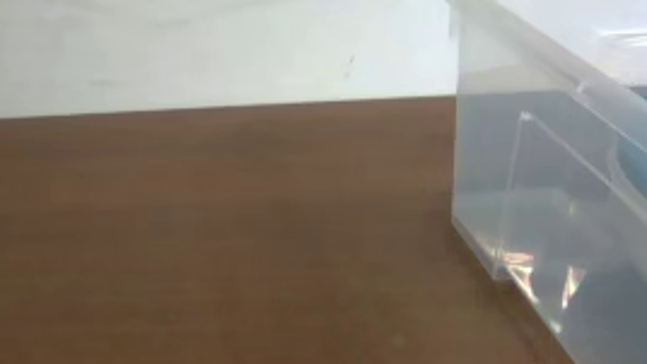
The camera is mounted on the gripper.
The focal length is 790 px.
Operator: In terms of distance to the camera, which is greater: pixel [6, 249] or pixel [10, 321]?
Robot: Pixel [6, 249]
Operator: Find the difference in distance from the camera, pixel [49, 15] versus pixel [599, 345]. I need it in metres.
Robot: 0.21 metres
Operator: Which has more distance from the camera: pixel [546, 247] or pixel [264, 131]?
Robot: Pixel [264, 131]
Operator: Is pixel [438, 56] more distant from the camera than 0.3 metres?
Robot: Yes
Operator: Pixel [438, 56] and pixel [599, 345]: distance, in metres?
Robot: 0.33 metres
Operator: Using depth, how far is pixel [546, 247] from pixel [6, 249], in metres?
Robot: 0.28 metres
